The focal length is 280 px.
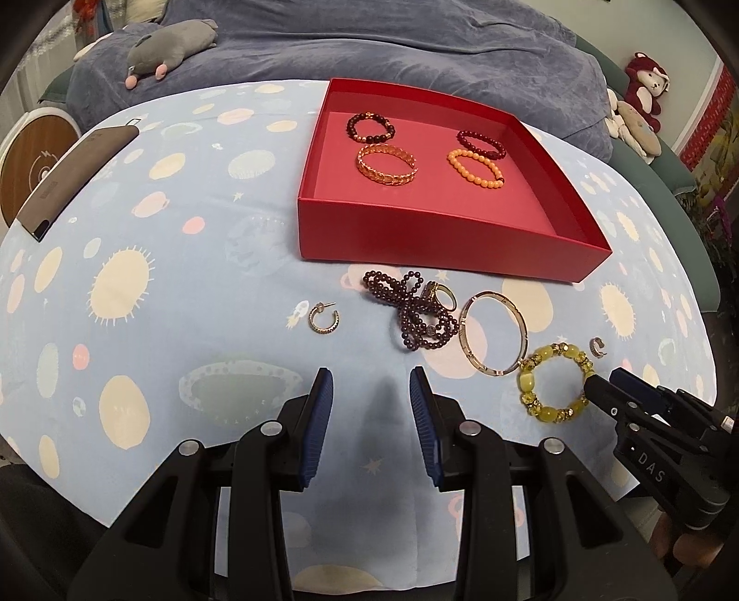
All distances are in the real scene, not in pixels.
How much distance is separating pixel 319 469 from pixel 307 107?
38.0cm

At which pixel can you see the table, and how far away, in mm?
(184, 278), 163 mm

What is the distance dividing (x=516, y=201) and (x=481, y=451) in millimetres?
264

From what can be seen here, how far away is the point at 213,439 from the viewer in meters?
0.122

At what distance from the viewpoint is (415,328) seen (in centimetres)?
16.4

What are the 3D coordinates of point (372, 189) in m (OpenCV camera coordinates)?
(0.002, -0.092, 0.223)

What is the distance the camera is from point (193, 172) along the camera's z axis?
0.704 feet

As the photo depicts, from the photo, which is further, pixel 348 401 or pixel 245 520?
pixel 348 401

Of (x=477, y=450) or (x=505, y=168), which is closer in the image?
(x=477, y=450)

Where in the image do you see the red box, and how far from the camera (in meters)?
(443, 231), 0.157 meters

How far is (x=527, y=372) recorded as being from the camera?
16.3 cm

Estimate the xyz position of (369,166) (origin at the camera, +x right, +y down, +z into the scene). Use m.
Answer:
(0.000, -0.123, 0.240)

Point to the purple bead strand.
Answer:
(411, 310)

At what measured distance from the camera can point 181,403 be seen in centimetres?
12.7

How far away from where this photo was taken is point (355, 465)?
0.417 ft

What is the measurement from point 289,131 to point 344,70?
0.614 m

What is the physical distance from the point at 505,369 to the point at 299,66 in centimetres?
90.1

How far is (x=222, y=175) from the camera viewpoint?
21.5cm

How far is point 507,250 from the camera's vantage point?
172 millimetres

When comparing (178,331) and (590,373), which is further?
(590,373)
